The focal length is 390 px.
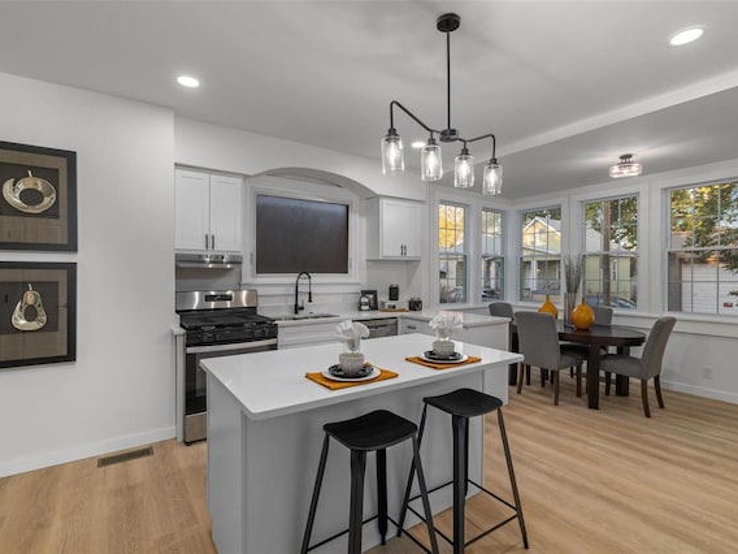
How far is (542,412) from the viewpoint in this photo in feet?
12.2

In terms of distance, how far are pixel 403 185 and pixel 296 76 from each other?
2347 millimetres

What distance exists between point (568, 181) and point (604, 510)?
12.9 feet

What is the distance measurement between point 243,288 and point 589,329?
3677 millimetres

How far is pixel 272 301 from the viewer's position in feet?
13.7

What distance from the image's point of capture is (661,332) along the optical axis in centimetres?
363

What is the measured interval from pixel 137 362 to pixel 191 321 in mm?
481

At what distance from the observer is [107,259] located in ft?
9.46

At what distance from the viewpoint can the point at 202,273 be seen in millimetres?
3679

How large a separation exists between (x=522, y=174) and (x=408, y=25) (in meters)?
3.03

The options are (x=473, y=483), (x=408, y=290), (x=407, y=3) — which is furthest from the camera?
(x=408, y=290)

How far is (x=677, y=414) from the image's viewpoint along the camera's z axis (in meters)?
3.70

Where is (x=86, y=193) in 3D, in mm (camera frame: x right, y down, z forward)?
(-2041, -605, 2808)

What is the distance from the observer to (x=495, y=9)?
1.94 m

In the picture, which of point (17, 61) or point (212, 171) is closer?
point (17, 61)

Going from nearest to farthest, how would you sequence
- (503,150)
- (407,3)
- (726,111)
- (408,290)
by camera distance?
1. (407,3)
2. (726,111)
3. (503,150)
4. (408,290)

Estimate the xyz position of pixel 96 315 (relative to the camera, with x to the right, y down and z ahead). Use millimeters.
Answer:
(-1994, 281, 2849)

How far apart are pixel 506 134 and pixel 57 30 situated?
3339 millimetres

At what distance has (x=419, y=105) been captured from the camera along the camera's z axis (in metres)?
3.04

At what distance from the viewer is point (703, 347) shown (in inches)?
166

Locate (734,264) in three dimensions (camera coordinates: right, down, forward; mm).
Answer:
(3880, -130, 4130)

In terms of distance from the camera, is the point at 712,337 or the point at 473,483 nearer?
the point at 473,483

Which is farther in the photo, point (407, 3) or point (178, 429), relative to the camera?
point (178, 429)
